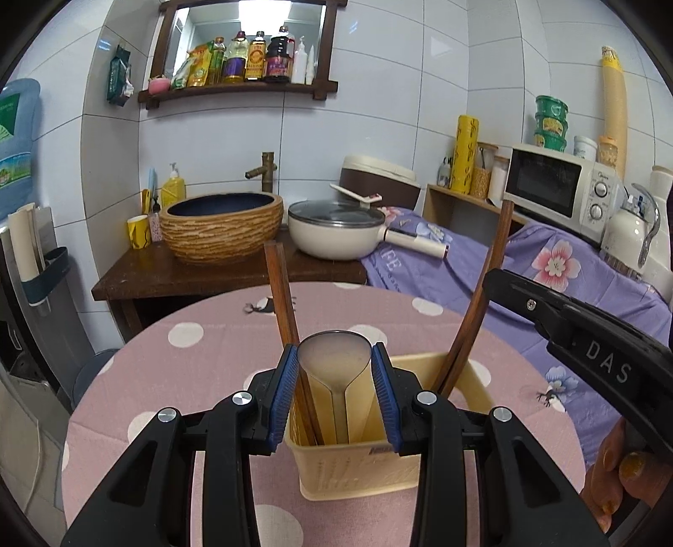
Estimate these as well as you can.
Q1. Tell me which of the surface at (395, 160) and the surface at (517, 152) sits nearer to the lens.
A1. The surface at (517, 152).

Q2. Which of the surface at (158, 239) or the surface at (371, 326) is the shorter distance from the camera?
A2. The surface at (371, 326).

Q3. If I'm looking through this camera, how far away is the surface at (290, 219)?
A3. 696 millimeters.

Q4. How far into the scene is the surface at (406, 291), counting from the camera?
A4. 706 millimeters.

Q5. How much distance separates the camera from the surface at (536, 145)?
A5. 664 millimeters.

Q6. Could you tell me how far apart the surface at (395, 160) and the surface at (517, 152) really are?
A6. 545 millimeters.

